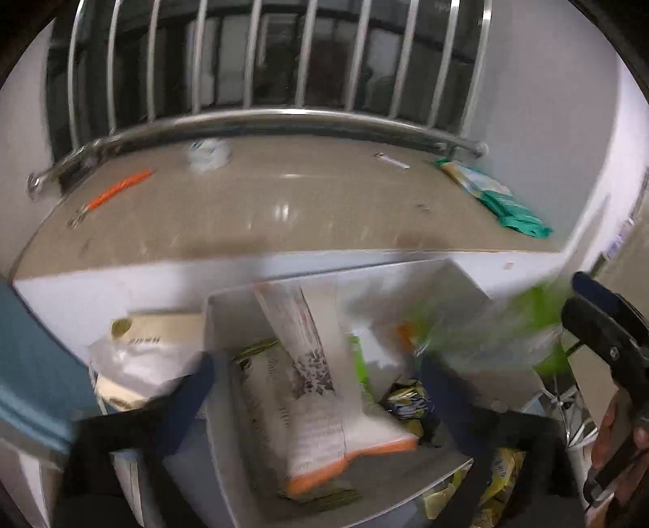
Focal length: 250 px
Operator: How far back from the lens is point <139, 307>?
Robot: About 25.4 centimetres
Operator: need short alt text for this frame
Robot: Gripper over a bin of packets by a barred window
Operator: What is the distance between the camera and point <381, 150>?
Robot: About 62.2 centimetres
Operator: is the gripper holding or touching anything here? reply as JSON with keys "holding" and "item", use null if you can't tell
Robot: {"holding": null, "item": null}
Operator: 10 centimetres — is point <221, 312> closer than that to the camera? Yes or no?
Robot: No
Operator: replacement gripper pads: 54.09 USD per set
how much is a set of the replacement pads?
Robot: A set of replacement gripper pads costs 54.09 USD.
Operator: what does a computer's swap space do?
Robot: It uses disk storage to hold memory pages when RAM runs short.
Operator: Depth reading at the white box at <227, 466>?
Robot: About 12.1 centimetres
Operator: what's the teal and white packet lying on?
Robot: the beige window ledge
